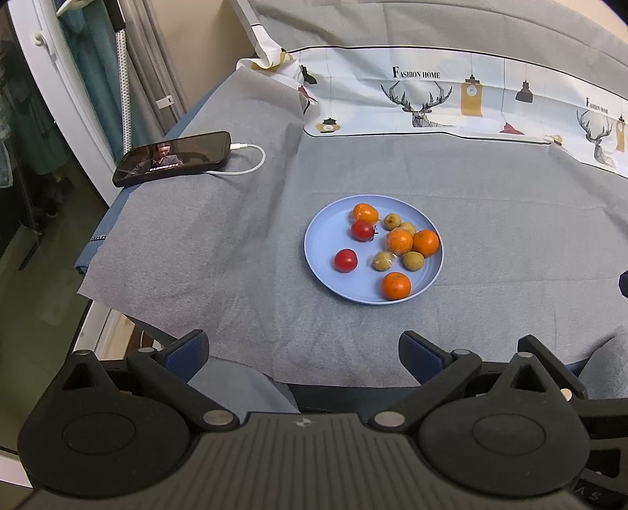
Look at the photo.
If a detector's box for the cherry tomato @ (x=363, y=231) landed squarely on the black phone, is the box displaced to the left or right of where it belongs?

left

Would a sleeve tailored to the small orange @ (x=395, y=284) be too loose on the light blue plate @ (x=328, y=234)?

no

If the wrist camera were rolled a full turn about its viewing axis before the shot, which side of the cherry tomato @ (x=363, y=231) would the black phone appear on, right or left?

left

